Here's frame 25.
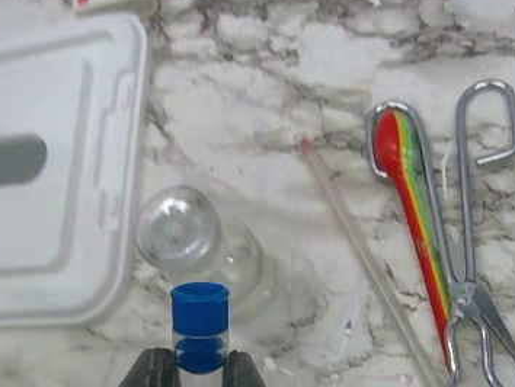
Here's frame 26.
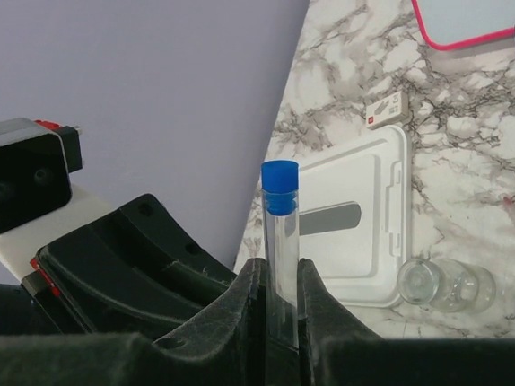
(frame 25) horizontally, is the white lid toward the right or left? left
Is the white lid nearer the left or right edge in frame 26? right
